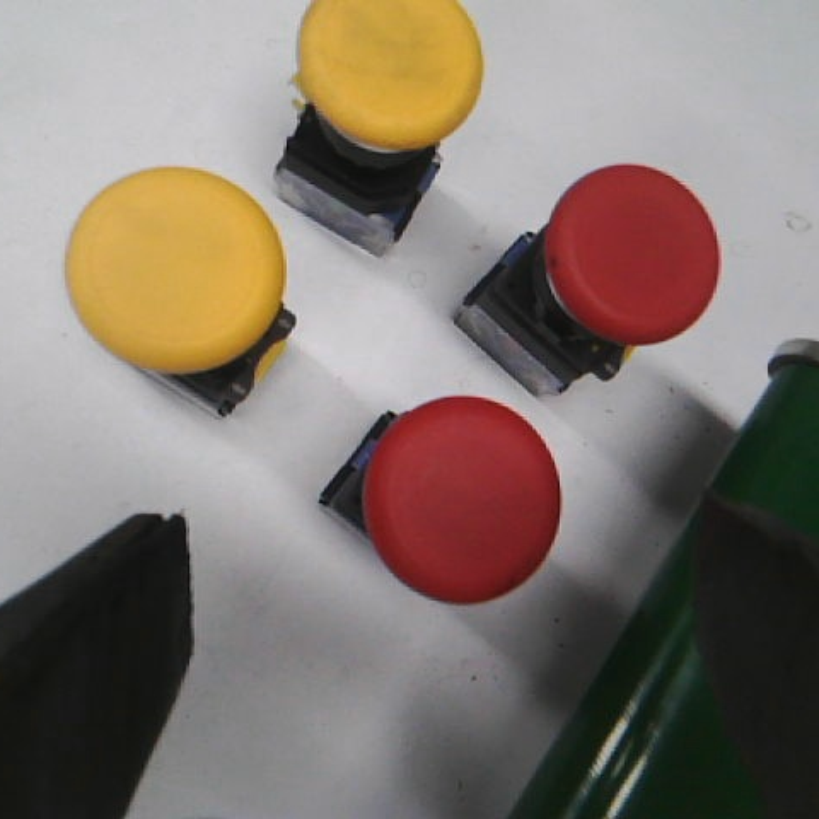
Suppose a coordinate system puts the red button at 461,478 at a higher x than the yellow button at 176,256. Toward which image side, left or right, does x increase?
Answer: right
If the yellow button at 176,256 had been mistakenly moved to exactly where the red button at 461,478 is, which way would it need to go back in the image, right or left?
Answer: left
